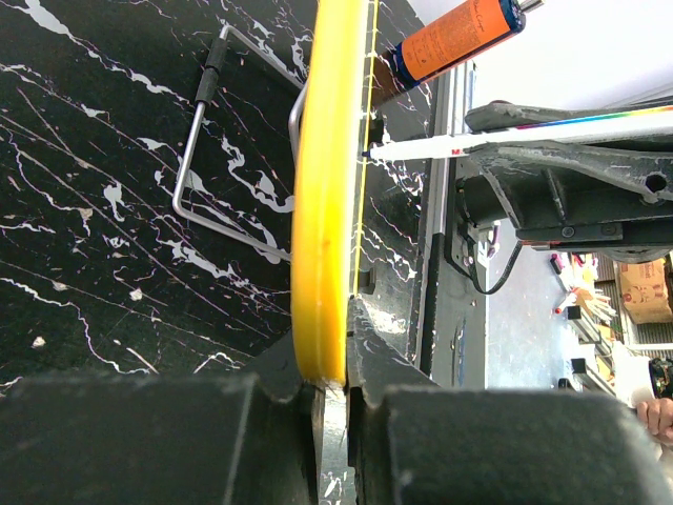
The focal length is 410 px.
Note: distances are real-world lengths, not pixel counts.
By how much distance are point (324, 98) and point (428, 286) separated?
40.9 cm

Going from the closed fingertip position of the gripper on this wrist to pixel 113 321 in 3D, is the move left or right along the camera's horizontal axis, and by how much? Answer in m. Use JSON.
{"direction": "left", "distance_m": 0.115}

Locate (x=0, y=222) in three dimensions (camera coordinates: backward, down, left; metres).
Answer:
(-0.184, -0.015, 0.153)

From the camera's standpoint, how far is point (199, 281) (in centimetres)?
25.1

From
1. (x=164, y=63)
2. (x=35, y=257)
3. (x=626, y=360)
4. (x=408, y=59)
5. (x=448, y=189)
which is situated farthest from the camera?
(x=626, y=360)

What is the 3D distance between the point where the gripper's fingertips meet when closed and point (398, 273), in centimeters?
27.0

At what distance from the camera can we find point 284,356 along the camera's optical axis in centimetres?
9.2

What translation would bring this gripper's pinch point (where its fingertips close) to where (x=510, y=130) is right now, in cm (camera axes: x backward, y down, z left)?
(-1.8, -7.1, -7.3)

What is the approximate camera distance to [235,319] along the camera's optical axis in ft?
0.867

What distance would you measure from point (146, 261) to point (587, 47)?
771mm

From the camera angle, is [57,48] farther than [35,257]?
Yes

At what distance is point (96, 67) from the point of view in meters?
0.228

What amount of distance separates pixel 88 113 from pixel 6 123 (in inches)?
1.51

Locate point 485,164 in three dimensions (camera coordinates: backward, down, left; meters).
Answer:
(-0.176, -0.040, -0.064)

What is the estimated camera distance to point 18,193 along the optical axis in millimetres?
191

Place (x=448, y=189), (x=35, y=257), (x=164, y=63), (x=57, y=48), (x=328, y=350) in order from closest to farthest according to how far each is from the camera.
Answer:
(x=328, y=350) < (x=35, y=257) < (x=57, y=48) < (x=164, y=63) < (x=448, y=189)

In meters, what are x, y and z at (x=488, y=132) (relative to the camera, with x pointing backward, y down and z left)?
(-0.169, -0.052, -0.062)

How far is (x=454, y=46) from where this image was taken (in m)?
0.449

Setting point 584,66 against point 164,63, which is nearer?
point 164,63

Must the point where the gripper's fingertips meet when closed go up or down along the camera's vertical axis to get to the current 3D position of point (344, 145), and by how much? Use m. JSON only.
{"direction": "up", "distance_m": 0.036}

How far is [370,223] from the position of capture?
39.2 centimetres

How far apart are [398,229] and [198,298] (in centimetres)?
23.7

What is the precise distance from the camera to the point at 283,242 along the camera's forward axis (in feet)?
1.006

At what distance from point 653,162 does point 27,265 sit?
0.920 feet

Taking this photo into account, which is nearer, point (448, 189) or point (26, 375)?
point (26, 375)

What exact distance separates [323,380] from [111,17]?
270mm

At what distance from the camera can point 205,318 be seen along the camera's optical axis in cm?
24.9
